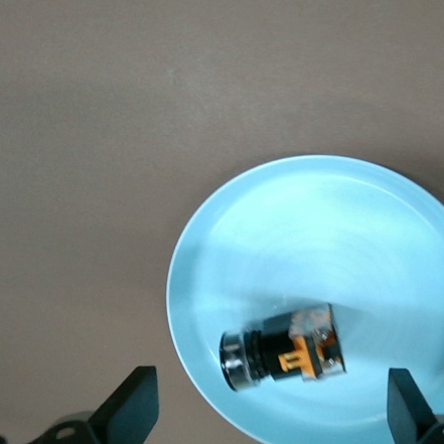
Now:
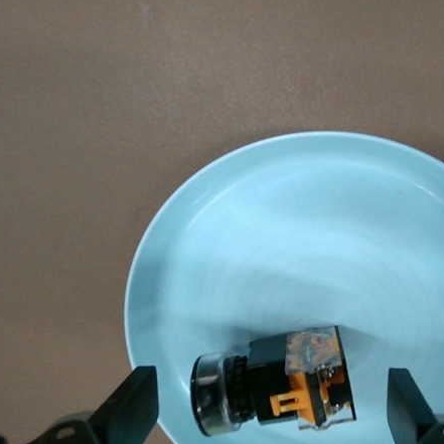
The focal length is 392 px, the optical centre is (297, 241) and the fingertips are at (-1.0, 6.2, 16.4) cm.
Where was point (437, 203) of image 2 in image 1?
[401, 205]
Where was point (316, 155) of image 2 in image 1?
[305, 173]
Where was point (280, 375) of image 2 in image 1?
[286, 340]
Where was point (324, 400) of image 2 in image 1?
[320, 357]
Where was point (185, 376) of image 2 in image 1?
[215, 345]
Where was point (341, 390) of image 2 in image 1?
[333, 349]
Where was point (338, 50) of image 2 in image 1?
[317, 93]
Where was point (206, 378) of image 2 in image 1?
[231, 346]
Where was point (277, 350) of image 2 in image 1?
[283, 324]
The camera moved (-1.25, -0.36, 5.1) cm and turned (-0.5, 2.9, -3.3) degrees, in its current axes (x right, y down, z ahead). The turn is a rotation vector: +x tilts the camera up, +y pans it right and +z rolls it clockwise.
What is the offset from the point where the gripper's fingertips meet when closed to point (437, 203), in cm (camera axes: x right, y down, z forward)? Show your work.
In image 1: (401, 205)
Lens distortion: small
Without the rotation = (401, 205) rotated by (0.5, -2.9, 3.3) degrees = (382, 207)
Shift in x = 382 - 437 = -55 px
Pixels from centre = 382 - 297 = 85 px
Depth = (focal length * move right - pixels from centre * move ahead) / shift = (392 * (-1.25) - 85 * 5.1) / (-55) = (-490 - 433.5) / (-55) = -923.5 / (-55) = 16.8 cm
Right of the camera = (x - centre x) * depth / focal length = (437 - 297) * 16.8 / 392 = 6.0 cm
Down from the camera = (y - centre y) * depth / focal length = (203 - 241) * 16.8 / 392 = -1.6 cm
Offset = (right, down, depth) - fingertips = (6.0, -1.6, 16.8) - (-1.0, 6.2, 16.4) = (7.0, -7.8, 0.4) cm
Would closing now pinch that exact spot? no
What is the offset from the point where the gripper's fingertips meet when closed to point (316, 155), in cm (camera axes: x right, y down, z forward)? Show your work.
In image 1: (305, 173)
Lens distortion: small
Without the rotation = (305, 173) rotated by (0.5, -2.9, 3.3) degrees = (289, 169)
Shift in x = 289 - 316 = -27 px
Pixels from centre = 289 - 297 = -8 px
Depth = (focal length * move right - pixels from centre * move ahead) / shift = (392 * (-1.25) - (-8) * 5.1) / (-27) = (-490 - (-40.8)) / (-27) = -449.2 / (-27) = 16.6 cm
Right of the camera = (x - centre x) * depth / focal length = (316 - 297) * 16.6 / 392 = 0.8 cm
Down from the camera = (y - centre y) * depth / focal length = (155 - 241) * 16.6 / 392 = -3.6 cm
Offset = (right, down, depth) - fingertips = (0.8, -3.6, 16.6) - (-1.0, 6.2, 16.4) = (1.8, -9.8, 0.2) cm
Would closing now pinch that exact spot? no
